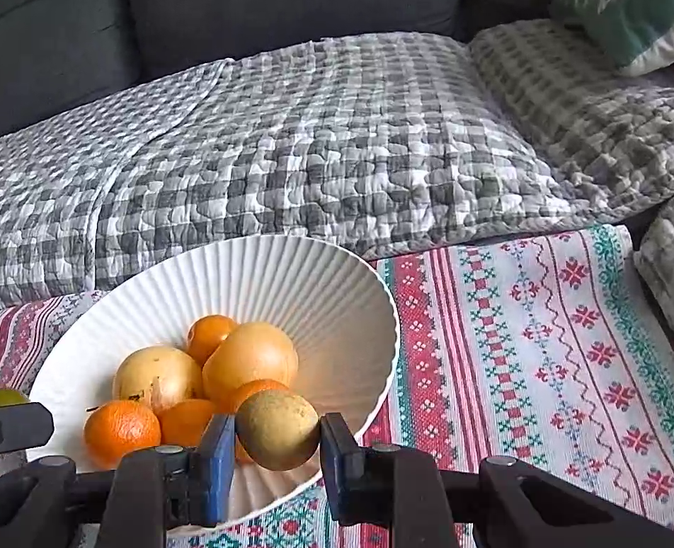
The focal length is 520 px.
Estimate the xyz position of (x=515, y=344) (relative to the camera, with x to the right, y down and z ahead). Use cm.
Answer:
(9.6, 3.6, 26.9)

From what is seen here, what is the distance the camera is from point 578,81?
0.437m

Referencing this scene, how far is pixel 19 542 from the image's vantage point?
0.054 metres

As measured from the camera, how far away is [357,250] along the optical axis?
348 mm

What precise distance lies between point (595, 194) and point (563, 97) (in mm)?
159

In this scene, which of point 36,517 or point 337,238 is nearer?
point 36,517

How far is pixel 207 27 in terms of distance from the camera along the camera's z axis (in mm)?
767

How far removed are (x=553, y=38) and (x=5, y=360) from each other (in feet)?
2.271

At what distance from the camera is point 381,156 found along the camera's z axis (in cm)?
37.2

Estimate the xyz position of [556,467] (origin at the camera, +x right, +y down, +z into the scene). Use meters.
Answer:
(0.098, 0.082, 0.206)

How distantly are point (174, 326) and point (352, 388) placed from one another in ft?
0.460

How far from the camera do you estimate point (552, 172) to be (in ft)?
1.169

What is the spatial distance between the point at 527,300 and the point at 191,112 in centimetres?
46.4

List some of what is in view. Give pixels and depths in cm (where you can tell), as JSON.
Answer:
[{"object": "brown round fruit", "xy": [277, 431], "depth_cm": 13.1}, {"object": "green fruit", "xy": [0, 396]}]

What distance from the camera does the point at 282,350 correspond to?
0.827ft

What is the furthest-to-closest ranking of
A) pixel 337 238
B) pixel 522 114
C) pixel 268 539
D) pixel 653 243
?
pixel 522 114 > pixel 337 238 > pixel 653 243 > pixel 268 539

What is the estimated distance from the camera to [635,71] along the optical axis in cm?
34.9

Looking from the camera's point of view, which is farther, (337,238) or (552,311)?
(337,238)
